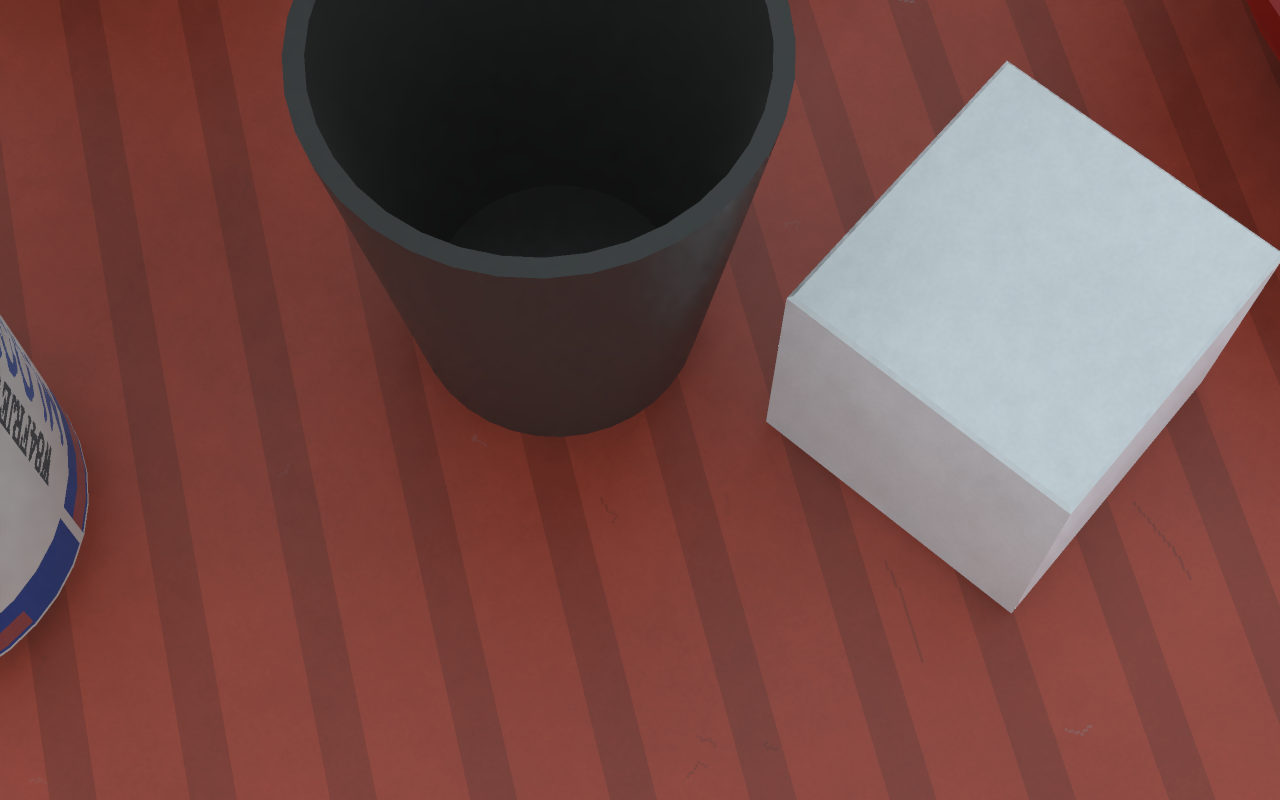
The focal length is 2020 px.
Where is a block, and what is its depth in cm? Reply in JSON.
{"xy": [1010, 331], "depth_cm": 29.1}
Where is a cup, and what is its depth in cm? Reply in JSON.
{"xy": [543, 179], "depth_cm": 34.9}
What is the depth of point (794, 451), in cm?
33.6
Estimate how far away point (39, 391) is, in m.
0.304
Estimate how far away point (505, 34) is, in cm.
31.5
